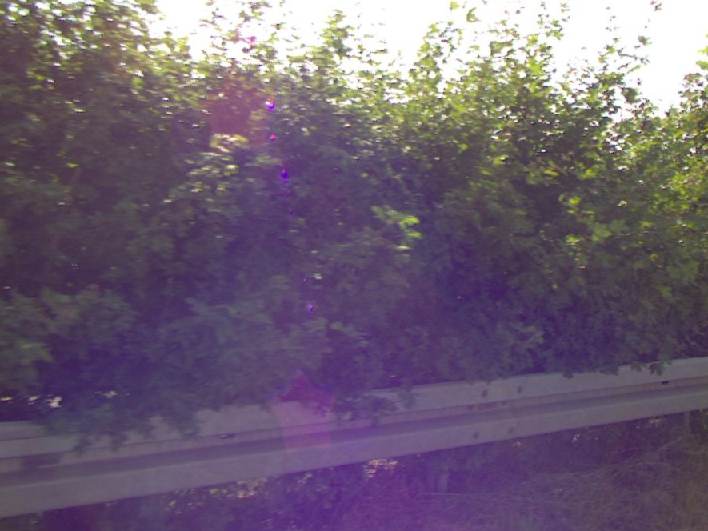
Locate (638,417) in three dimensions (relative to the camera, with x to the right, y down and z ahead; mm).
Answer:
(1638, 846, 4727)

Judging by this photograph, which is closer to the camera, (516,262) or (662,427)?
(516,262)

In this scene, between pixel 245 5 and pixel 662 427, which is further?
pixel 662 427

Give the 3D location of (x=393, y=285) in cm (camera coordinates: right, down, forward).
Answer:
(14, 7, 287)

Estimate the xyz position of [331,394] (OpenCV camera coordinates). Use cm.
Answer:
(-9, 46, 293)

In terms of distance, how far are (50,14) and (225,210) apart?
0.96 metres

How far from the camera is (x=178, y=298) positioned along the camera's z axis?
2918 millimetres

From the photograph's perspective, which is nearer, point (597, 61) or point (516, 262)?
point (516, 262)

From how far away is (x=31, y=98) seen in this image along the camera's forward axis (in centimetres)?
263

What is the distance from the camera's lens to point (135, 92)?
8.88ft

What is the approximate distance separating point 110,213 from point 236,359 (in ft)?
2.43

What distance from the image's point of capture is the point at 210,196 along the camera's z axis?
103 inches

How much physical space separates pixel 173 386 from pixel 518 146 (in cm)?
225

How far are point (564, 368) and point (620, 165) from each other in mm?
1182

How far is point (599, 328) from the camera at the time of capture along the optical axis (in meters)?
3.85

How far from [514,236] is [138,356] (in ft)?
5.77

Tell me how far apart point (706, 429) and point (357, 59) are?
3230 millimetres

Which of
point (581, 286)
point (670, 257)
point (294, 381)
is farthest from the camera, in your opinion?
point (670, 257)

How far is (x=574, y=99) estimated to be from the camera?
4095 mm

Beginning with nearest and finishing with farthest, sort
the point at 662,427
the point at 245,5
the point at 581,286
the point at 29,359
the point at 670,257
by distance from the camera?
1. the point at 29,359
2. the point at 245,5
3. the point at 581,286
4. the point at 670,257
5. the point at 662,427

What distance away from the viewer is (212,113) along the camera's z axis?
10.0ft

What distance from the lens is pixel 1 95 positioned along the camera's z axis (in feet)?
8.42

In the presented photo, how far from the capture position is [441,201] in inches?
129
